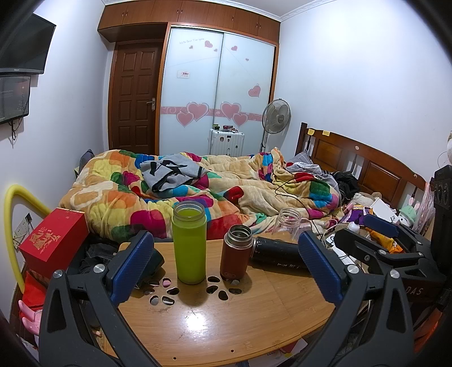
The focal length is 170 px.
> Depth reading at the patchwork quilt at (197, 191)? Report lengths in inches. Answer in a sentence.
It's about 32.0 inches away.
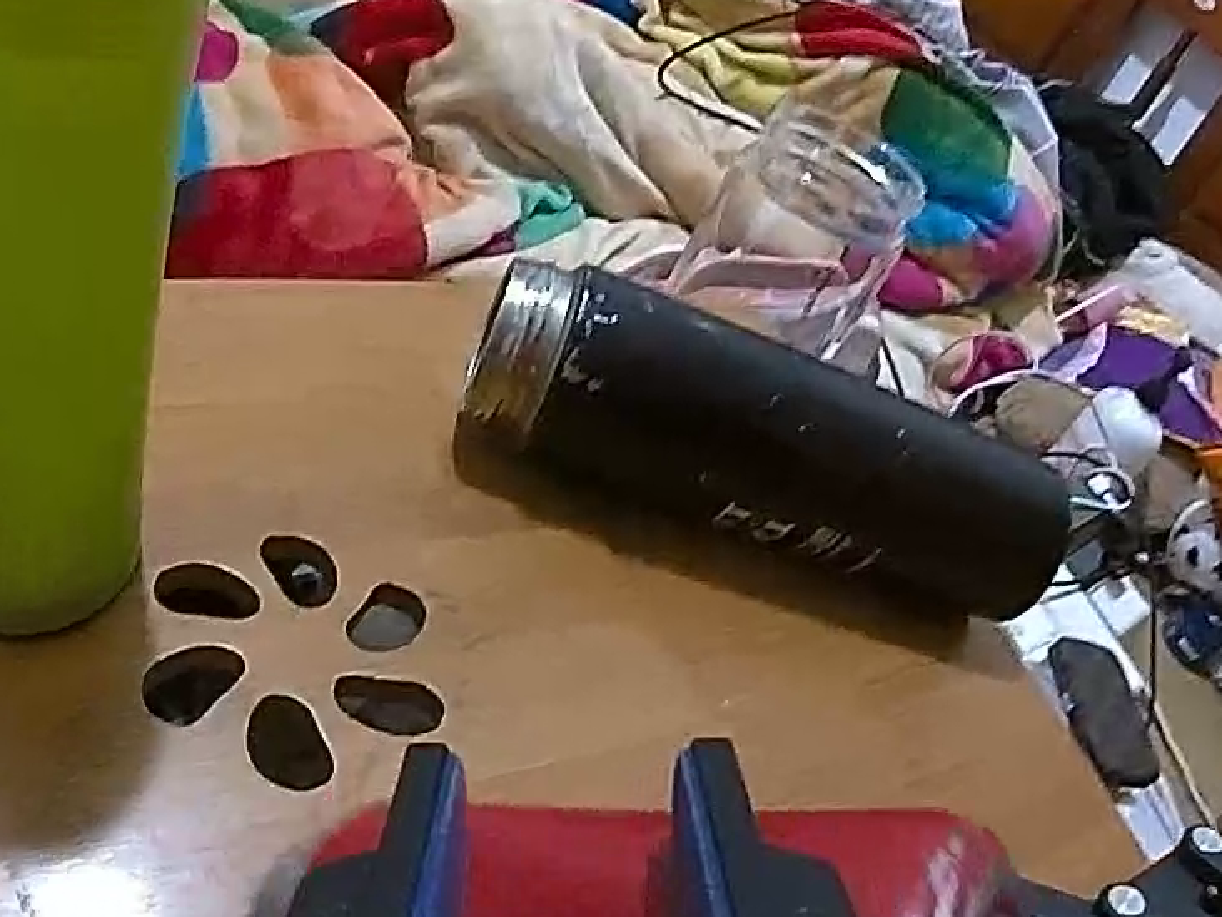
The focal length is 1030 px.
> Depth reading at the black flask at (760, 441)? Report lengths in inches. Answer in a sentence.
It's about 12.3 inches away.
